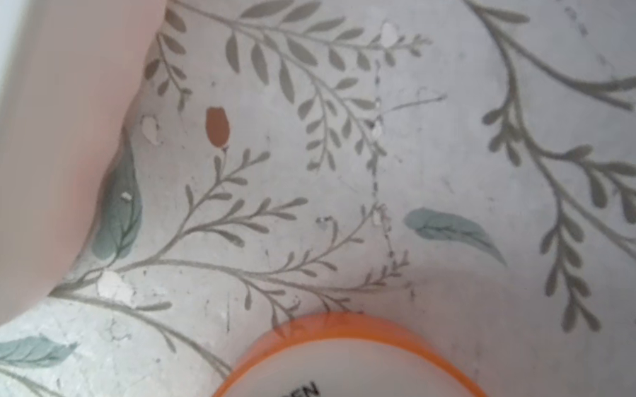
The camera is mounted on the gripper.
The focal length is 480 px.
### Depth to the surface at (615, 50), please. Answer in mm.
122

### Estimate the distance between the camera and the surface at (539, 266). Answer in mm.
120

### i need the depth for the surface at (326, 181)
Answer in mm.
120

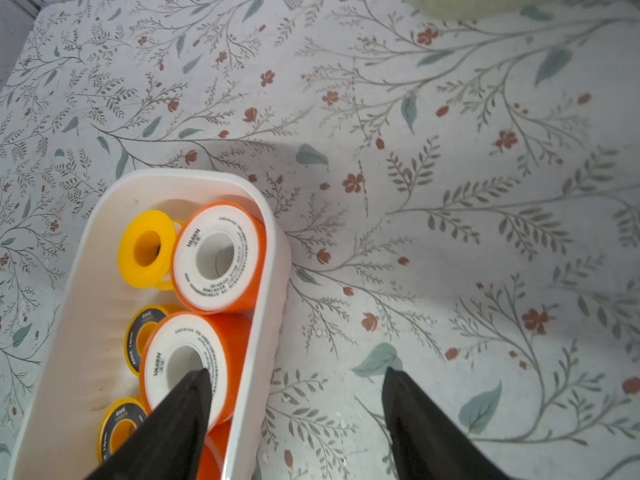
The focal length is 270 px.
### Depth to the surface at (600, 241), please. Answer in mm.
179

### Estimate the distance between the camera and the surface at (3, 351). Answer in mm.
276

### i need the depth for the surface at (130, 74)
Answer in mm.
325

